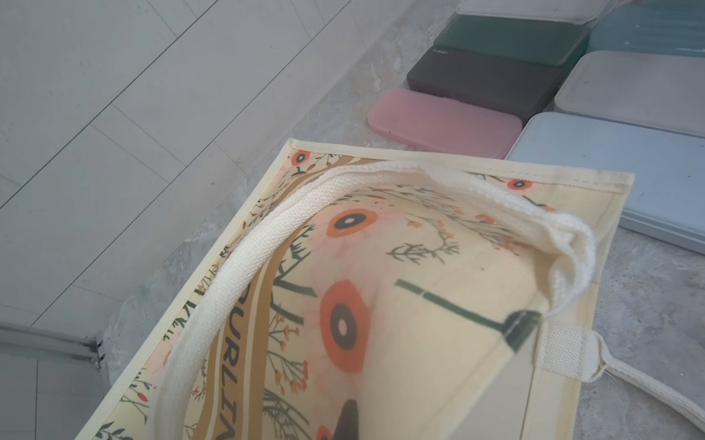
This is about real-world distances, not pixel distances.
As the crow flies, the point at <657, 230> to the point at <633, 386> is 12.9 cm.
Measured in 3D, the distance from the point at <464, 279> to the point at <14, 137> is 53.9 cm.
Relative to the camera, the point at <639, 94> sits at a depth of 30.5 cm.
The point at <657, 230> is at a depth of 25.2 cm.
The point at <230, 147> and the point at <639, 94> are 55.2 cm apart.
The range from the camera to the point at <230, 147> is 52.8 cm.
